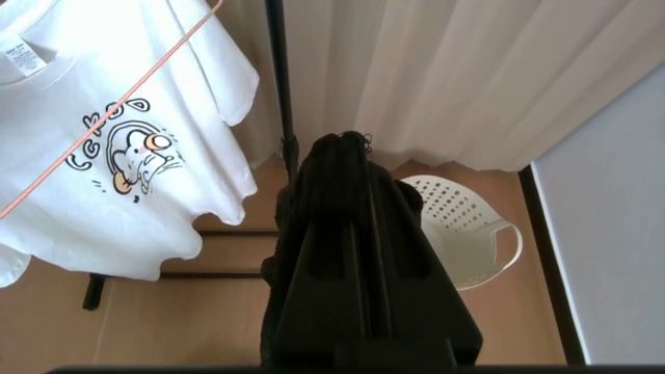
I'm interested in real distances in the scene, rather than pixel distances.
distance from the spot at (182, 234) to the spot at (511, 91) ... 42 inches
range delta the spot at (255, 294) minus the spot at (182, 234) ... 17 inches
the spot at (511, 91) z distance from camera ... 42 inches
